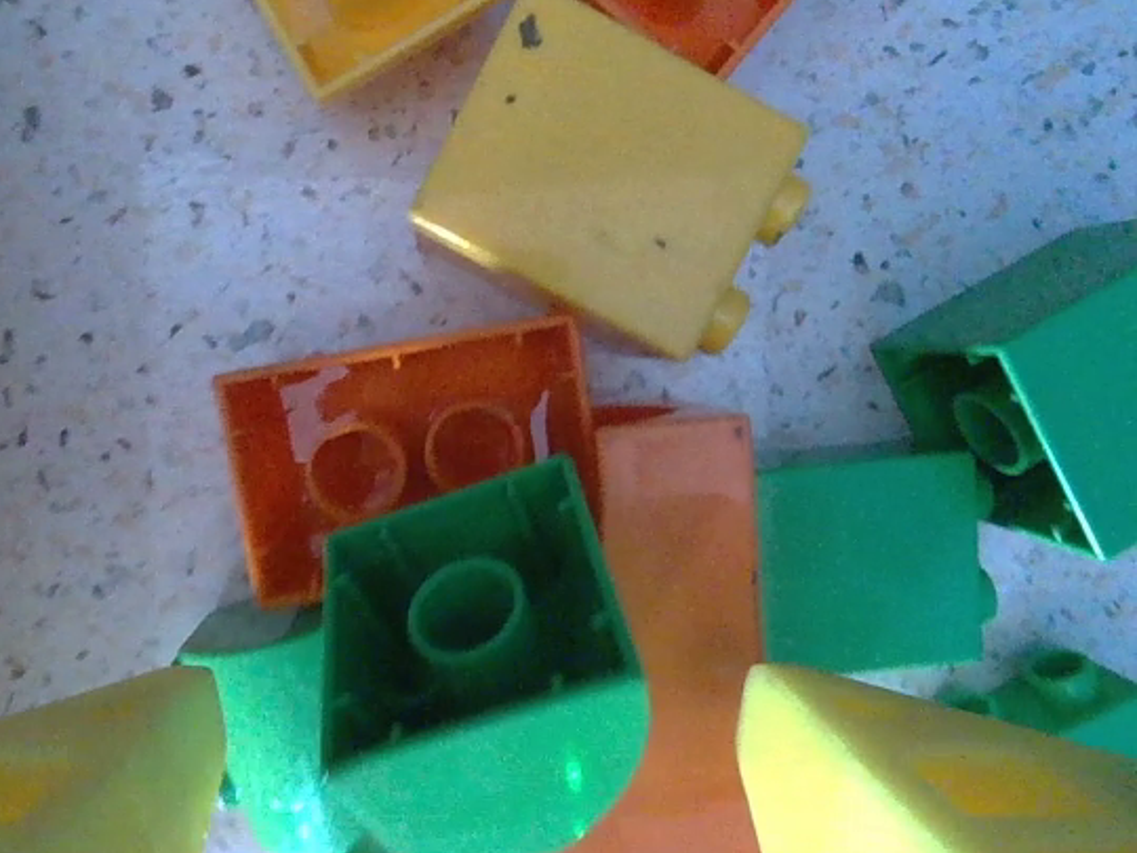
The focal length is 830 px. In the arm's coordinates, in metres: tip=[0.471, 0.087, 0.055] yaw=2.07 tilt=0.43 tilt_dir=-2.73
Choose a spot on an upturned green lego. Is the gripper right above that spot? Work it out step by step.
Upturned green lego: pixel (472, 679)
Going straight down, the gripper lands at: (478, 706)
Error right in the picture ~ -0.002 m
Error up in the picture ~ 0.007 m
Picture right, in the arm's axes = (cos(yaw), sin(yaw)) = (cos(2.07), sin(2.07)) = (-0.479, 0.878)
Picture up, in the arm's axes = (-sin(yaw), cos(yaw)) = (-0.878, -0.479)
Move = error right * picture right + error up * picture up = -0.002 * (-0.479, 0.878) + 0.007 * (-0.878, -0.479) = (-0.005, -0.005) m
Target = tip + move = (0.471, 0.087) + (-0.005, -0.005) = (0.466, 0.082) m
Distance to move = sqrt((-0.005)**2 + (-0.005)**2) = 0.007 m
Lined up (within 0.02 m)? 0.007 < 0.02, so yes
